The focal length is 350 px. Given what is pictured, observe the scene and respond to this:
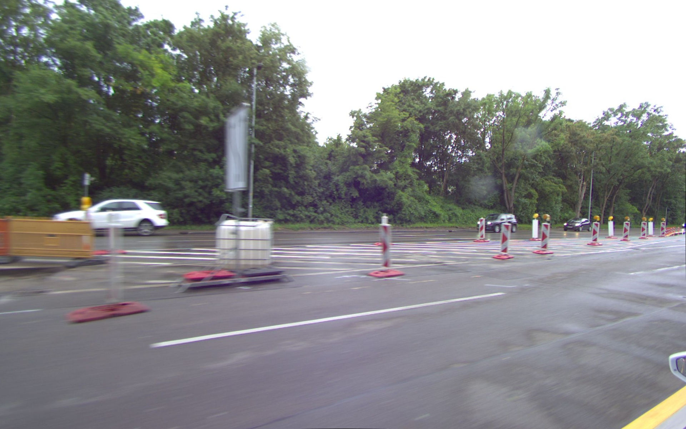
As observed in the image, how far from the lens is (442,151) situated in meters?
36.7

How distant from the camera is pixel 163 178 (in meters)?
22.1

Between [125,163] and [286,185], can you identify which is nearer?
[125,163]

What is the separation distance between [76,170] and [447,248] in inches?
866

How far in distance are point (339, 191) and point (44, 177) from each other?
18.9 m

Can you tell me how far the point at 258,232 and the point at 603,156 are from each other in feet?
208

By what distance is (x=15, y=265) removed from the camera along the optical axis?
823cm

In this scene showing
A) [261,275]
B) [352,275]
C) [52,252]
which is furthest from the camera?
[52,252]

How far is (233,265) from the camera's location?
8.04 m

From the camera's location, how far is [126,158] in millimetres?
22932

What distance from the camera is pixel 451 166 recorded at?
44.2 metres

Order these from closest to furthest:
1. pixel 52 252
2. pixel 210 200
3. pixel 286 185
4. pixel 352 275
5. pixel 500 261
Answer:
pixel 352 275 < pixel 52 252 < pixel 500 261 < pixel 210 200 < pixel 286 185

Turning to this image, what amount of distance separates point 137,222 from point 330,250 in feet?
36.5

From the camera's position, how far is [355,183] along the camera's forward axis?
101 ft

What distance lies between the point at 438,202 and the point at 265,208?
735 inches

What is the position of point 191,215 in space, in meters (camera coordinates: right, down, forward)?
(-10.25, -0.11, 23.43)

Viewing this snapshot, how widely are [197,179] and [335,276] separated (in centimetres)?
1682

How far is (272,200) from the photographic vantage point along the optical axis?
82.7 feet

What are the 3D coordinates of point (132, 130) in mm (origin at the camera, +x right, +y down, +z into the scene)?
(-12516, -4904, 20683)

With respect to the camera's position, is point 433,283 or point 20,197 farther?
point 20,197

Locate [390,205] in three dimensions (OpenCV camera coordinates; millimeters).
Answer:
(3952, -1032, 31125)

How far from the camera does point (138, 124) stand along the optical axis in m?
21.9

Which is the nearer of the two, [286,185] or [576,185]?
[286,185]
